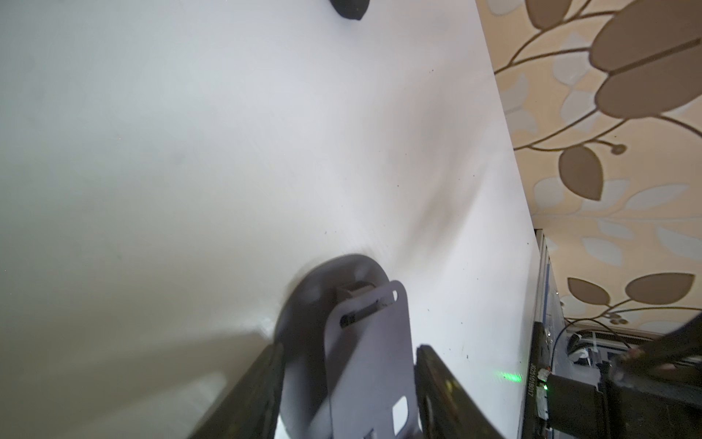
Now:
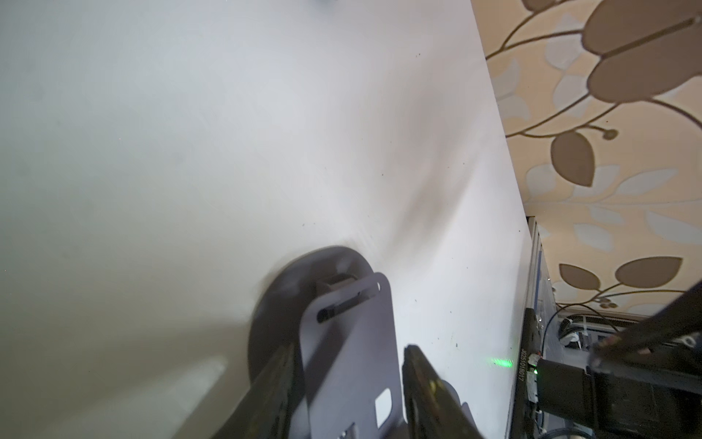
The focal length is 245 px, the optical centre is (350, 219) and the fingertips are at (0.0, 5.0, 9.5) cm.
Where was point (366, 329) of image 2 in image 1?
[382, 335]
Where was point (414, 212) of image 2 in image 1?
[426, 222]
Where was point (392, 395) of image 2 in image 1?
[408, 403]
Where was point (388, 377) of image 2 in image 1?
[404, 384]
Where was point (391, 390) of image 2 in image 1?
[407, 397]
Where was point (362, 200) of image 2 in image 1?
[379, 210]
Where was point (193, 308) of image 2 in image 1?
[207, 320]
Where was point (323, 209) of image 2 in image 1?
[343, 217]
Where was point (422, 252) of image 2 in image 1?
[433, 262]
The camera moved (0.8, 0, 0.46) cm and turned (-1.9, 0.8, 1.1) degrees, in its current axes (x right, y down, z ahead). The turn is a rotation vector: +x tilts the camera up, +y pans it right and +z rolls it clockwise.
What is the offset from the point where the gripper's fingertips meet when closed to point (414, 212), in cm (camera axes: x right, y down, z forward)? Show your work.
Same point in image 1: (426, 222)
Lens distortion: small
With the camera's turn undone = (426, 222) rotated by (1.9, -0.8, -1.1) degrees = (422, 212)
Shift in x = 422 - 414 = 8 px, too small to triangulate
Depth by eye: about 18.8 cm
Right of the camera = (x - centre x) * depth / focal length = (414 - 350) * 18.8 / 245 = 4.9 cm
Down from the camera = (y - centre y) * depth / focal length = (212 - 219) * 18.8 / 245 = -0.5 cm
From the fingertips = (right, down, depth) - fingertips = (4.9, -0.5, 18.8) - (0.0, 5.0, 9.5) = (4.9, -5.5, 9.3) cm
Between the fingers? no
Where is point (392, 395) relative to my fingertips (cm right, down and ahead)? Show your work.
Same point in image 1: (408, 403)
Lens distortion: small, but non-square pixels can throw off triangulation
Depth by eye: about 12.1 cm
Right of the camera: about 2.1 cm
Down from the camera: about 8.1 cm
From the fingertips = (right, down, depth) - fingertips = (2.1, 8.1, 12.1) - (0.0, 5.0, 9.5) = (2.1, 3.1, 2.6) cm
Between the fingers? no
